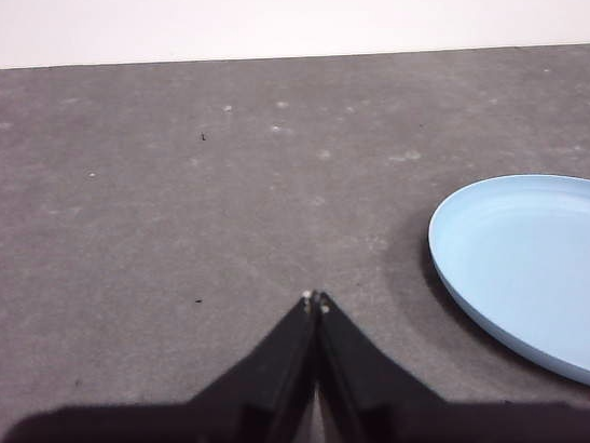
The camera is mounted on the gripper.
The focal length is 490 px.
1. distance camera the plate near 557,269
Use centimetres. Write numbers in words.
Thirty-one centimetres.
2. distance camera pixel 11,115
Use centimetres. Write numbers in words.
Fifty-five centimetres.
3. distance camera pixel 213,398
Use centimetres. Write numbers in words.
Eight centimetres.
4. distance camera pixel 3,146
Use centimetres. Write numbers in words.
Forty-eight centimetres.
